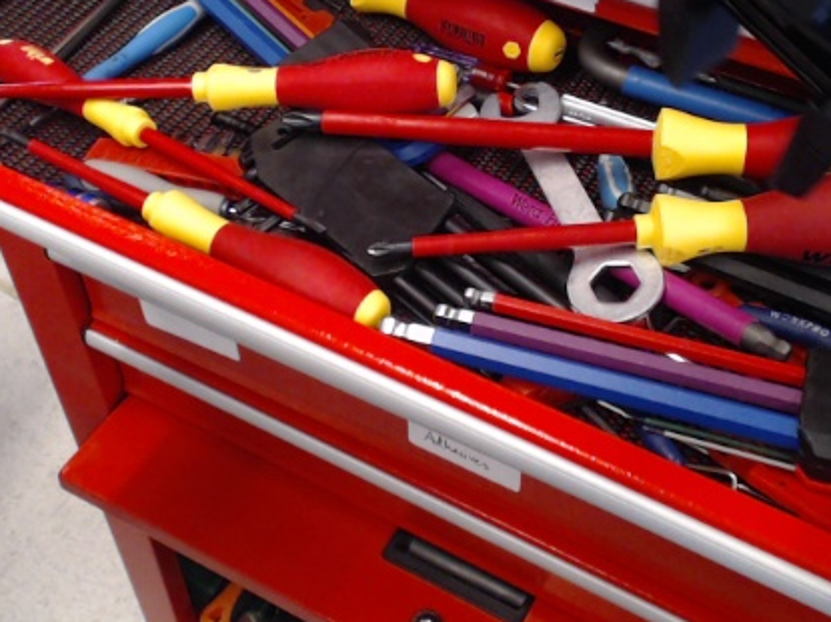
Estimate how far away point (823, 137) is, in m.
0.329
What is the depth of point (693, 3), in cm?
35.6
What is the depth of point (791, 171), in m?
0.353
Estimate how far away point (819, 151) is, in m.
0.334
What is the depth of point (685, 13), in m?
0.358
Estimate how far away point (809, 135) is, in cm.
33.4
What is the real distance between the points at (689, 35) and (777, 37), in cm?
3.8
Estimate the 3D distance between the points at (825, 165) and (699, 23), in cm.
6.3
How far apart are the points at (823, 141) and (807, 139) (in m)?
0.007
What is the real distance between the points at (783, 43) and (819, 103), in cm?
2.4
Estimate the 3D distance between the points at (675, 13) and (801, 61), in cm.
4.2
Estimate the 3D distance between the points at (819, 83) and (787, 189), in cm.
3.9
